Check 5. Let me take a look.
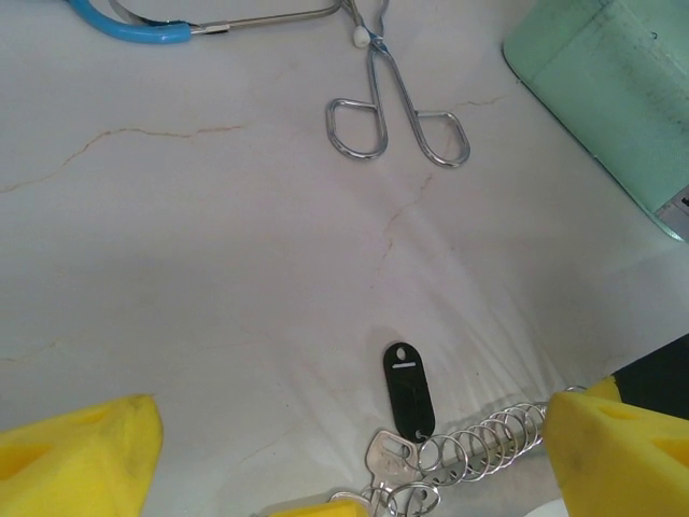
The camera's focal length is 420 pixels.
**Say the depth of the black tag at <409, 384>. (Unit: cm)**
21.2 centimetres

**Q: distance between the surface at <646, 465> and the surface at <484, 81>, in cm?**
34.6 centimetres

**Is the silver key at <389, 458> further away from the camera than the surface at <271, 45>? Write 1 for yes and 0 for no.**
0

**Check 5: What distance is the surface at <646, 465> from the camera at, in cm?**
6.3 centimetres

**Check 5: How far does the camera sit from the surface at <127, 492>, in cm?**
8.3 centimetres

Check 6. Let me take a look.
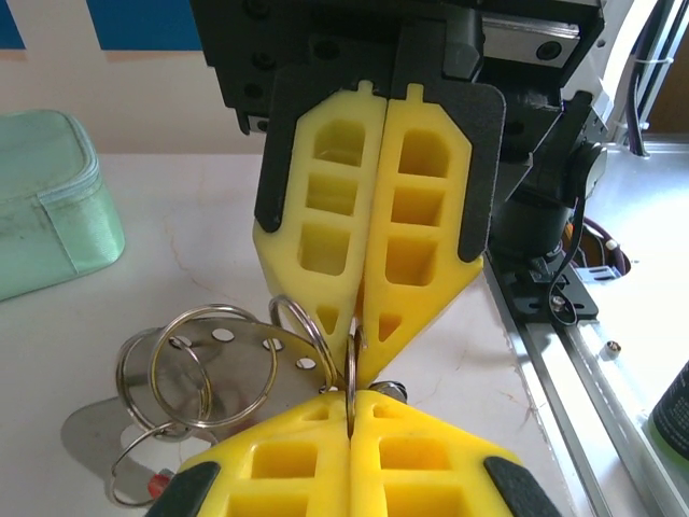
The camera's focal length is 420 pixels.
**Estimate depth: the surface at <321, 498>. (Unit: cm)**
5.7 centimetres

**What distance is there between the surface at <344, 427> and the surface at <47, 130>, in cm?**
51.4 centimetres

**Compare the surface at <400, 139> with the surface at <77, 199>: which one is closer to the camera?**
the surface at <400, 139>

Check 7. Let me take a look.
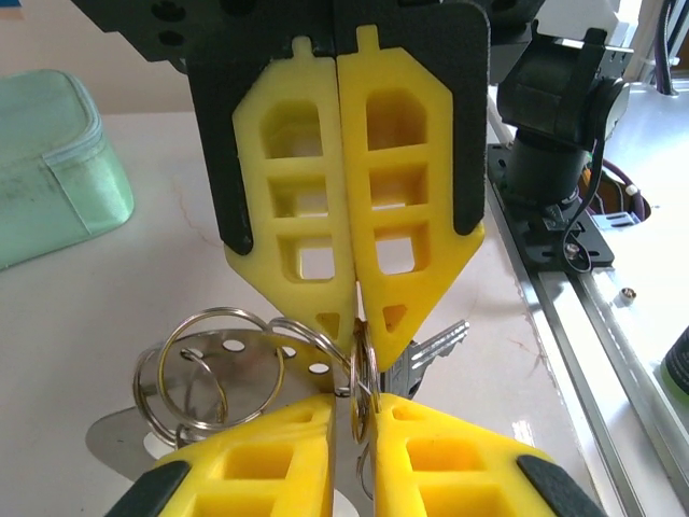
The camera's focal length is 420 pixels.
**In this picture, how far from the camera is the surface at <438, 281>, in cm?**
8.3 centimetres

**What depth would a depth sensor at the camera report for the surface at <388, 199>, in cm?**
8.7 centimetres

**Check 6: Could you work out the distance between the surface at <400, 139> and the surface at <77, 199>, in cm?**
36.0 centimetres

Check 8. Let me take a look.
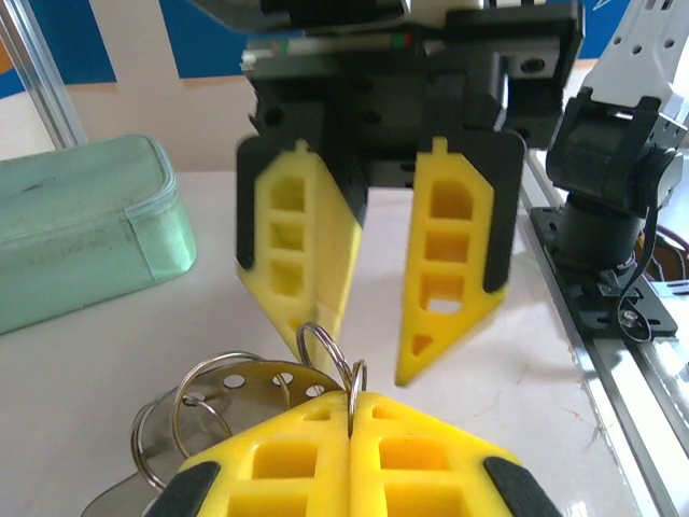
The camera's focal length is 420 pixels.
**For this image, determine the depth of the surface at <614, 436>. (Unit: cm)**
25.9 centimetres

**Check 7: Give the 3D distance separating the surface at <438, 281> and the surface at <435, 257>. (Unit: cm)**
0.5 centimetres

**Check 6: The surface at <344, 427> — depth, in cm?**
7.5 centimetres

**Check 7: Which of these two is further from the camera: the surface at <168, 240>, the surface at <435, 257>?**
the surface at <168, 240>

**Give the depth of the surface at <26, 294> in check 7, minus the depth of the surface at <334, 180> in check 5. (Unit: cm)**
9.5 centimetres

